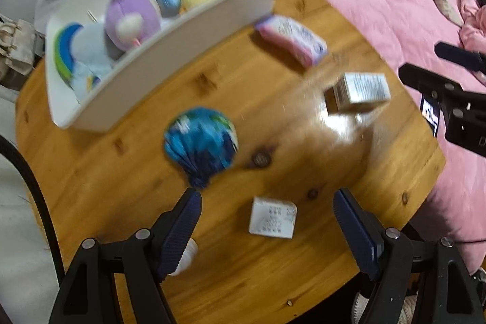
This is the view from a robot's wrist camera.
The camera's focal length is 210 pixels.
> which one is more distant the phone or the wooden table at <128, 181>
The phone.
> How wide do my fingers need to spread to hold the blue wrapped ball?
7 cm.
> What's the small white box at <271, 216>'s width?
4 cm.
> Which has the lower depth value, the small white box at <271, 216> or the white printed box at <361, 90>?
The small white box.
